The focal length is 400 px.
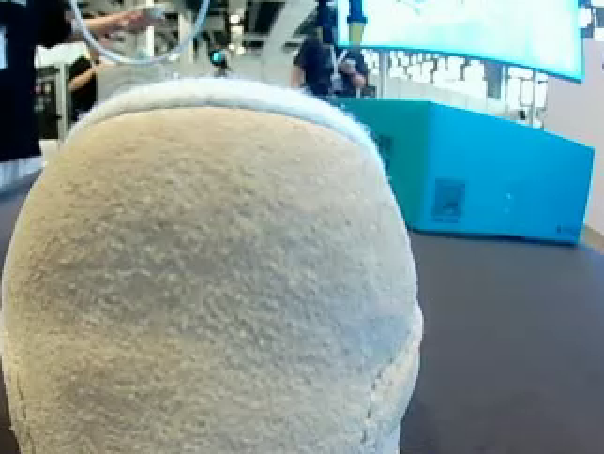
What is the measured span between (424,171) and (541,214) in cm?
19.2

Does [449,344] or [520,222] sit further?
[520,222]

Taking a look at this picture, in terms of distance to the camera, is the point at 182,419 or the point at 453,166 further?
the point at 453,166

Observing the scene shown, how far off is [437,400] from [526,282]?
0.697ft

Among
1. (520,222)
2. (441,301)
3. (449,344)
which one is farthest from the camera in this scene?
(520,222)

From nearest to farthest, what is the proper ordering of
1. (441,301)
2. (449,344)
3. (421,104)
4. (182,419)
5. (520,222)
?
1. (182,419)
2. (449,344)
3. (441,301)
4. (421,104)
5. (520,222)

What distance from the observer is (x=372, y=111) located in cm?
52.5

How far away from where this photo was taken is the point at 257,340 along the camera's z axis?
5.1 centimetres

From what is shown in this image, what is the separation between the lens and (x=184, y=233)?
0.050 meters

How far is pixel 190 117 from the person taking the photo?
2.15 inches

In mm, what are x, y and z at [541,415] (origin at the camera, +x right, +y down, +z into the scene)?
(129, 85, 160)

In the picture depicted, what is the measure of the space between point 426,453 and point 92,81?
3.578m

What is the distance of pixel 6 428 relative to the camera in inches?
4.56

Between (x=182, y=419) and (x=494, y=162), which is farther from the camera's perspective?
(x=494, y=162)

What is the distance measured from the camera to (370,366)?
0.057 metres

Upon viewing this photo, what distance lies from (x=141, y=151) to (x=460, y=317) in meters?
0.247

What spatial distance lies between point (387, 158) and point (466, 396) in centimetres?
35.5

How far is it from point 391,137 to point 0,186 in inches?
29.69

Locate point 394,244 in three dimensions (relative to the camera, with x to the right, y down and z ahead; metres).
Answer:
(0.015, 0.003, 0.064)

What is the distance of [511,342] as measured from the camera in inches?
8.90

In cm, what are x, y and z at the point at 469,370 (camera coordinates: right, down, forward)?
(9.6, 7.3, 19.4)

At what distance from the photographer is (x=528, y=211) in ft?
1.461

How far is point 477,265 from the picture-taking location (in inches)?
13.74
